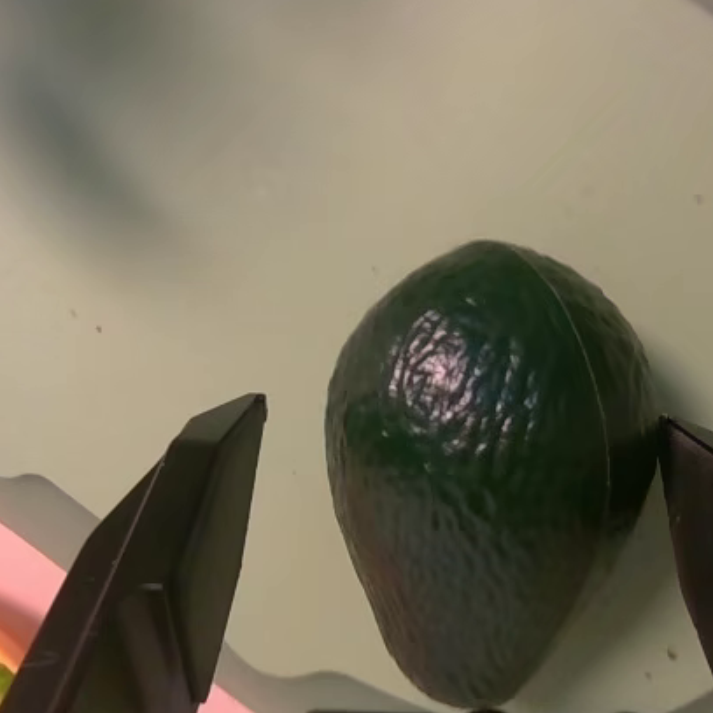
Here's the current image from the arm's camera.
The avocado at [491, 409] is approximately 5.7 centimeters in width.
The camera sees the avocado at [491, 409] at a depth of 10.2 centimeters.
